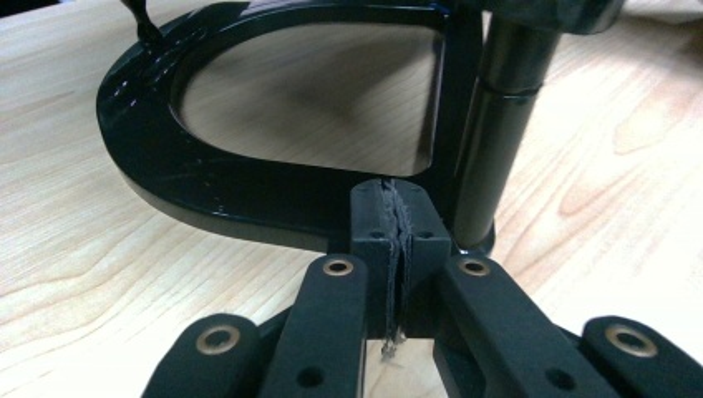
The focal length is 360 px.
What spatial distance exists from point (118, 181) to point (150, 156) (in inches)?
1.00

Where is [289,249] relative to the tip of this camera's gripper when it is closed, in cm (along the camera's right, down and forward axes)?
(-3.5, 1.3, 3.5)

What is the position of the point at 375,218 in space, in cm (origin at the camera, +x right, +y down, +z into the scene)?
(0.6, 0.5, 9.0)

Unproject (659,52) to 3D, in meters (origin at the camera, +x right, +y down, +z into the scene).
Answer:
(0.217, -0.104, 0.252)

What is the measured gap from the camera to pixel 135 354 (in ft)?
0.411

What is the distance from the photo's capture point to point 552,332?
56 mm

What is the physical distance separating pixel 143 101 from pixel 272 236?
0.128 m

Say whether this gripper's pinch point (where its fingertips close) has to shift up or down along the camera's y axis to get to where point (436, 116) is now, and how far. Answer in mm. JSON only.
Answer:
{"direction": "up", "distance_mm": 53}

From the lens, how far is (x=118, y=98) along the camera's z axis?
206mm

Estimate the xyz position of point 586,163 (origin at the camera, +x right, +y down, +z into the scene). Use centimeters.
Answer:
(11.9, -1.8, 18.1)

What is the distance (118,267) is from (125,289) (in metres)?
0.012

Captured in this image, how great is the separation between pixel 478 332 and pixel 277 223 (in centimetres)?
9.7

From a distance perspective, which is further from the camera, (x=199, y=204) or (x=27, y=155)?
(x=27, y=155)

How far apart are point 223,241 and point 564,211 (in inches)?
5.97

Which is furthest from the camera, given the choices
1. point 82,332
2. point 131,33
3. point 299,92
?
point 131,33

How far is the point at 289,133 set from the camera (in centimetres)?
20.5

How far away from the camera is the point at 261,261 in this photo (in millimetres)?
149

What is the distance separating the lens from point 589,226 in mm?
154

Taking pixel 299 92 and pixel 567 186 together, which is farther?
pixel 299 92

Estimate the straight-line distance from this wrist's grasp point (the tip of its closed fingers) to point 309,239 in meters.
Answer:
0.037

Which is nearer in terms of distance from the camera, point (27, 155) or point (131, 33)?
point (27, 155)

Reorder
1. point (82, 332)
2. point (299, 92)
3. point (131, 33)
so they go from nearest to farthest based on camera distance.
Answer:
point (82, 332)
point (299, 92)
point (131, 33)

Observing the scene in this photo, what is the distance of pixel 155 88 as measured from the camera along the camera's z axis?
214 mm

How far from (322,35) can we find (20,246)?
0.774ft

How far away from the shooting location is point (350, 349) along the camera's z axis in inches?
2.11

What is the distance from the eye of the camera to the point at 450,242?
0.079 metres

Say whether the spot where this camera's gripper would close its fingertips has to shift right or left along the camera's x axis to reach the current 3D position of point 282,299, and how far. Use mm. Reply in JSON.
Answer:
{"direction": "left", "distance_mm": 36}
